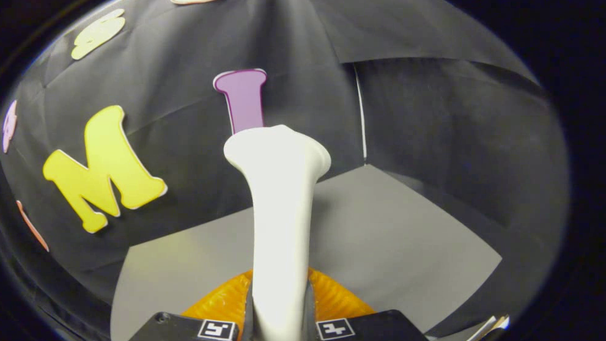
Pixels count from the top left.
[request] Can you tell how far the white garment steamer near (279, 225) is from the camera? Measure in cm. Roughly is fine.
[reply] approx. 12 centimetres
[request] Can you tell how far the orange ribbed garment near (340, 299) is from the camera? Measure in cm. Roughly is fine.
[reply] approx. 8 centimetres
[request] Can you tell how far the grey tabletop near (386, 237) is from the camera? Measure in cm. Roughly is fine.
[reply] approx. 24 centimetres
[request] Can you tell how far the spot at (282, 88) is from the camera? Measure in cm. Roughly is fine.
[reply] approx. 52 centimetres
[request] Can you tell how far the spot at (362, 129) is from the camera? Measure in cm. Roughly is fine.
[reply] approx. 61 centimetres
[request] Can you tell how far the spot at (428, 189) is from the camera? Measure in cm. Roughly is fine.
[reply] approx. 48 centimetres
